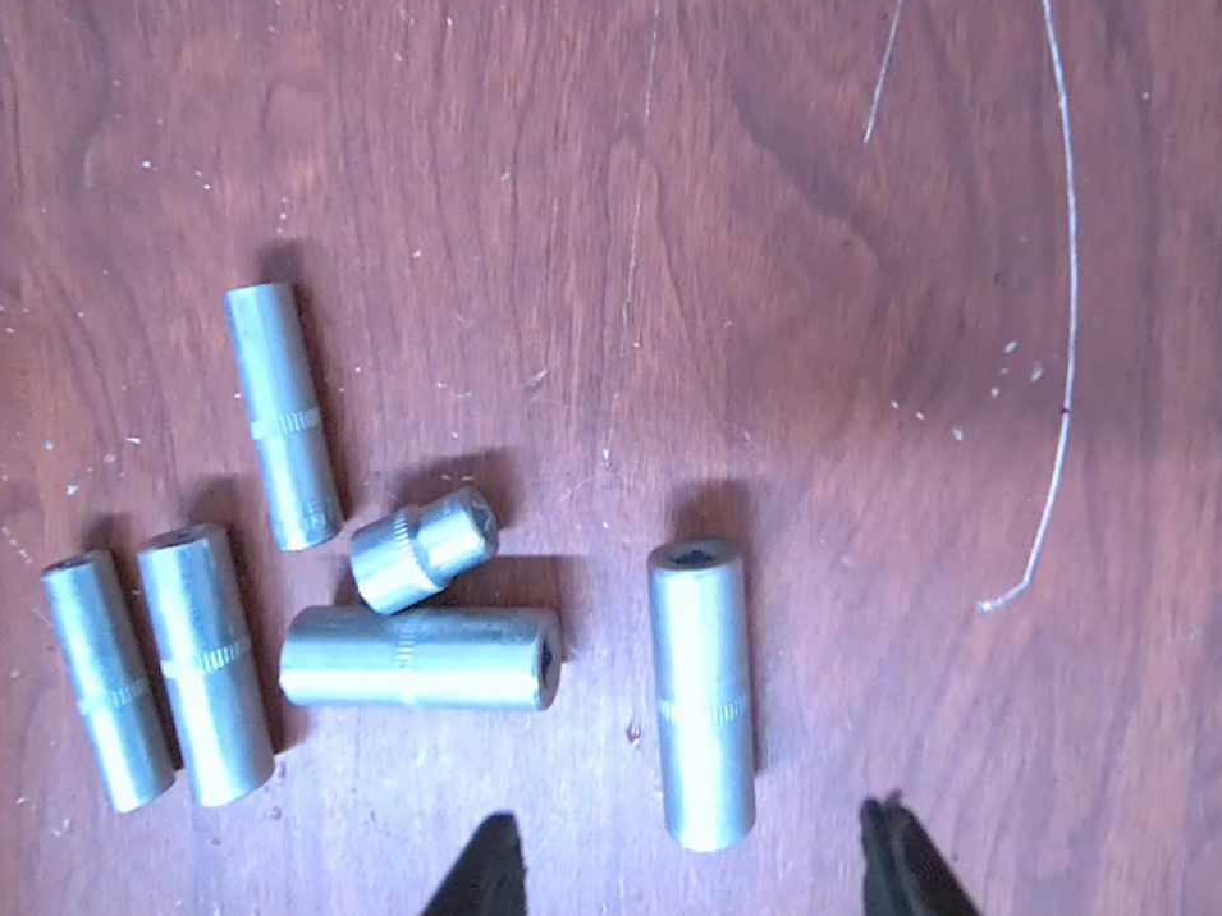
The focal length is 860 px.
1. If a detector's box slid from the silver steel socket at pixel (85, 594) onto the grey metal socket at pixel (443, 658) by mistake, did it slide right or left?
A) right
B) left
A
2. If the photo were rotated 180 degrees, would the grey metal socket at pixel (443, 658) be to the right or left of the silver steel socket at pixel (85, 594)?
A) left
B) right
A
